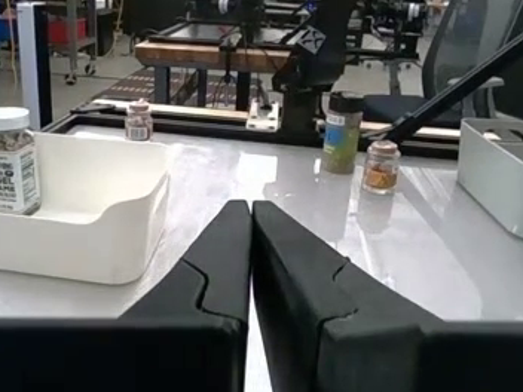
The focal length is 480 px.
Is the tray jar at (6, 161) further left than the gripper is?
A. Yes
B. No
A.
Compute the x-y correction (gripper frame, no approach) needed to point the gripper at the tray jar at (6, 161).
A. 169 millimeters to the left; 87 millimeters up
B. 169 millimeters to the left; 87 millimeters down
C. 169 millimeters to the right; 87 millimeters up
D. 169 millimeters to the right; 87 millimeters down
B.
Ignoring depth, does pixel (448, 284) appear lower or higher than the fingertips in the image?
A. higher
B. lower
B.
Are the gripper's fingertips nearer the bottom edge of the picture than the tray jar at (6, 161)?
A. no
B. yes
B.
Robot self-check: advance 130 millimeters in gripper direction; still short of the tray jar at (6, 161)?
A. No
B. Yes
B.
